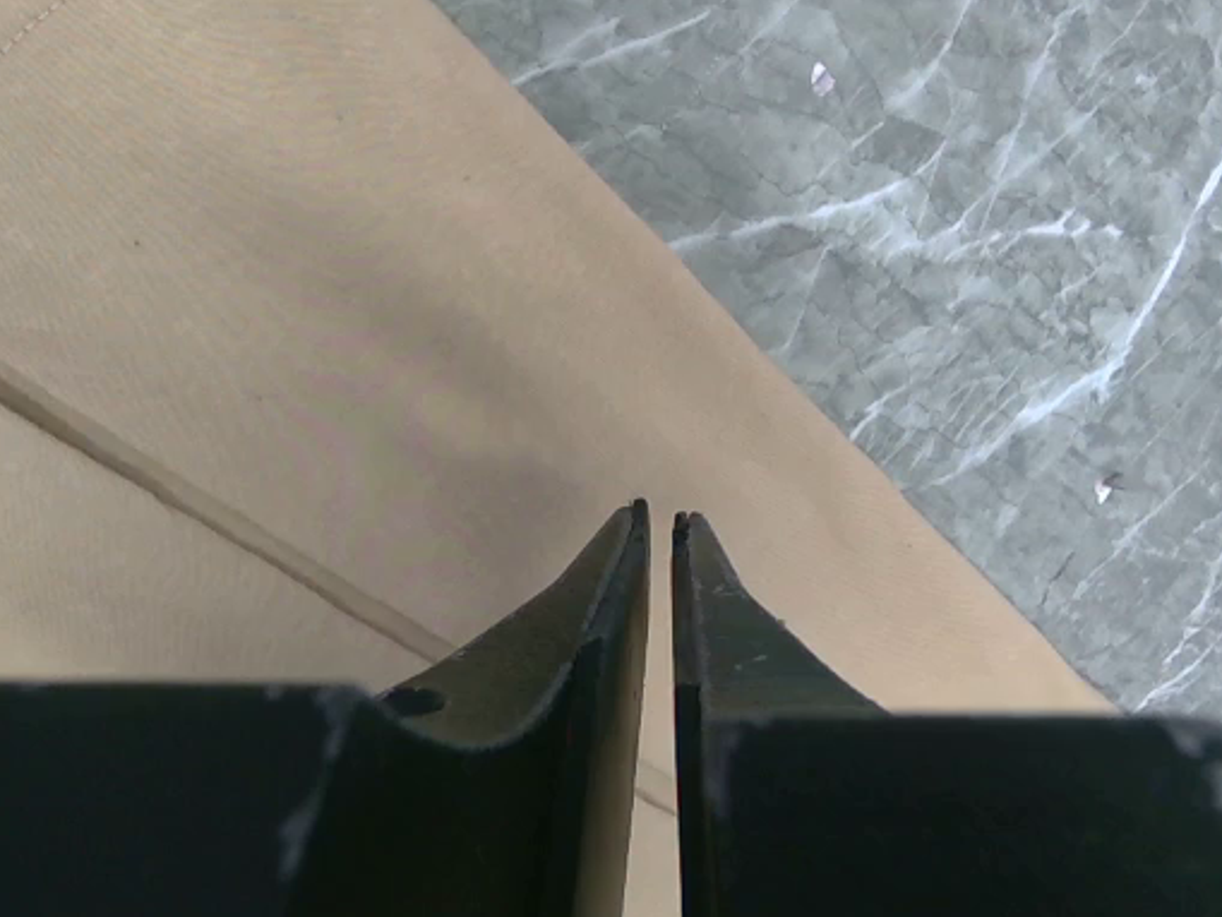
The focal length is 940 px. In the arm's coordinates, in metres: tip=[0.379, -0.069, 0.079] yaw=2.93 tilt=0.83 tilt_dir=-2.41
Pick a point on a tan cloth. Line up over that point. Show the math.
Tan cloth: at (308, 346)
Spot straight below the gripper: (510, 437)
Gap right in the image ≈ -0.040 m
Gap up in the image ≈ 0.023 m
Image right, in the arm's axes = (cos(yaw), sin(yaw)) = (cos(2.93), sin(2.93)) = (-0.978, 0.210)
Image up, in the arm's axes = (-sin(yaw), cos(yaw)) = (-0.210, -0.978)
Move = gap right × image right + gap up × image up = -0.040 × (-0.978, 0.210) + 0.023 × (-0.210, -0.978) = (0.034, -0.031) m
New position = tip + move = (0.379, -0.069) + (0.034, -0.031) = (0.413, -0.100) m
Distance to move = √(0.034² + (-0.031)²) = 0.046 m
Lined up before moving (within 0.02 m)? 0.046 ≥ 0.02, so no
